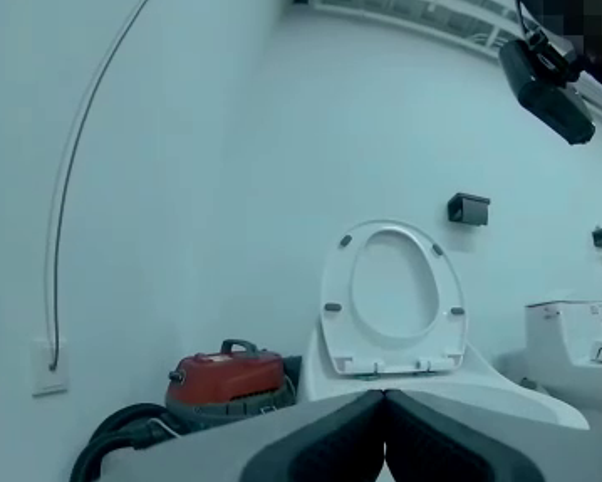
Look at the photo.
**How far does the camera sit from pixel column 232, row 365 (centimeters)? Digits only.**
57.5

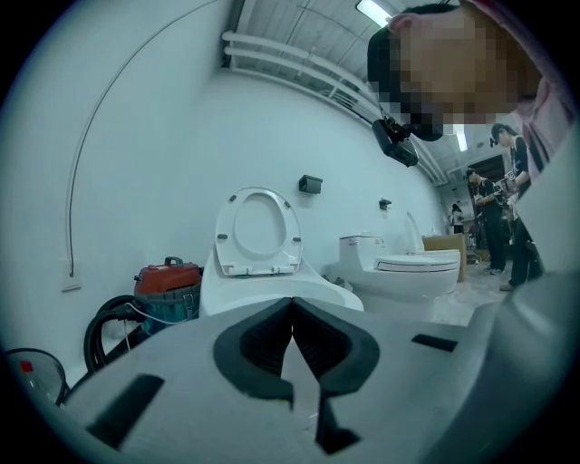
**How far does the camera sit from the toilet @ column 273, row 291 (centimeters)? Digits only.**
49.7

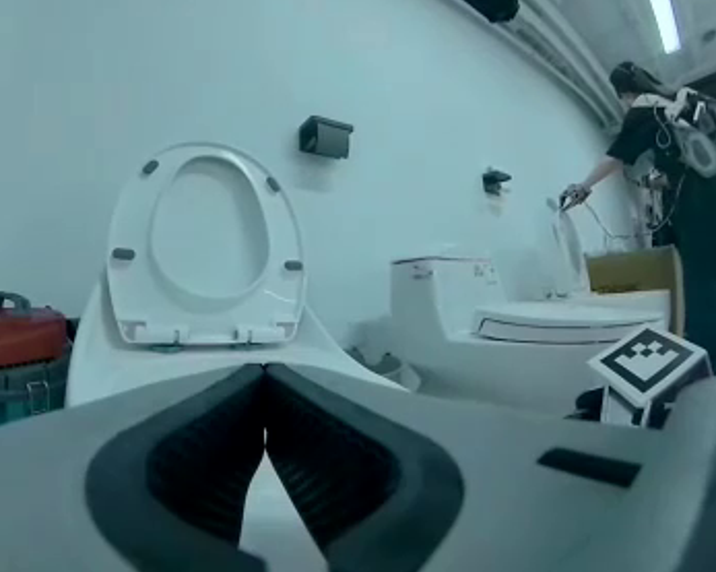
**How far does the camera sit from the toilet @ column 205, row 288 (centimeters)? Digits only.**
49.9

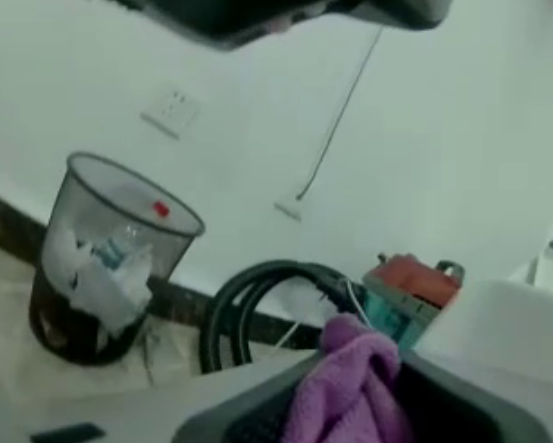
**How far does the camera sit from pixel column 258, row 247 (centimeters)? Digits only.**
68.8

